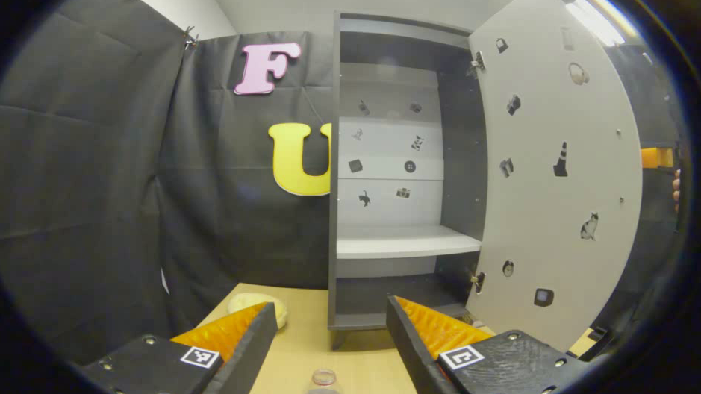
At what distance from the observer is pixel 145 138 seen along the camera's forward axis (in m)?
0.680

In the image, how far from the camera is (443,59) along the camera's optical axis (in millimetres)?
611

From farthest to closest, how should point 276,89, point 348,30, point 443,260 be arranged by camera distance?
point 276,89, point 443,260, point 348,30

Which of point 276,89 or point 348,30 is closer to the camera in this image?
point 348,30

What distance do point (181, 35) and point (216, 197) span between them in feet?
3.748

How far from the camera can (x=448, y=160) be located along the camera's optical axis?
29.07 inches

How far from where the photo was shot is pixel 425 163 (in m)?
0.773

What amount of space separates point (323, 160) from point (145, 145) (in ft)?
2.501

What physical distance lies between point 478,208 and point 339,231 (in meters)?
0.390

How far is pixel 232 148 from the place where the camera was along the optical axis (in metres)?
0.859

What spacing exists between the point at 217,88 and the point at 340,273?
1038 millimetres

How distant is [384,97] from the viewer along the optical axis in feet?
2.469

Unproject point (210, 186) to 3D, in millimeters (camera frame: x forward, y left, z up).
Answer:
(841, 559, 43)

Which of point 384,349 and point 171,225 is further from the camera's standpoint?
point 171,225

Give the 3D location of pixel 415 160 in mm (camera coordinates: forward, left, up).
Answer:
(770, -219, 135)

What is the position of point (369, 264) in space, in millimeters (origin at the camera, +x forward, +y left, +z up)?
(769, -65, -257)

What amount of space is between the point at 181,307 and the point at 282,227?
0.703 metres

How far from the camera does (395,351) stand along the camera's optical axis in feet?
1.728

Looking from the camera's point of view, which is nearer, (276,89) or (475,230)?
(475,230)

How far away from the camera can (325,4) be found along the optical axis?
1.721 m

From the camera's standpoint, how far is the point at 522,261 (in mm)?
362

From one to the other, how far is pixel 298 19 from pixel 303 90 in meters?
1.946

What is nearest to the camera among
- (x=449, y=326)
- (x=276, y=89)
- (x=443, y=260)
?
(x=449, y=326)
